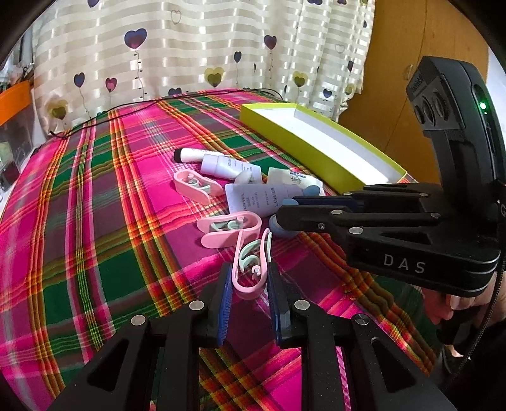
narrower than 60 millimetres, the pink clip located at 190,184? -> Yep
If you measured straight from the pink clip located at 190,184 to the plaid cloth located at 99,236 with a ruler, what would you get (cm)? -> Around 10 centimetres
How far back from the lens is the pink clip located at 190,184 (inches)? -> Around 7 inches
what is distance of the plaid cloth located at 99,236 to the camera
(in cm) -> Around 14 centimetres
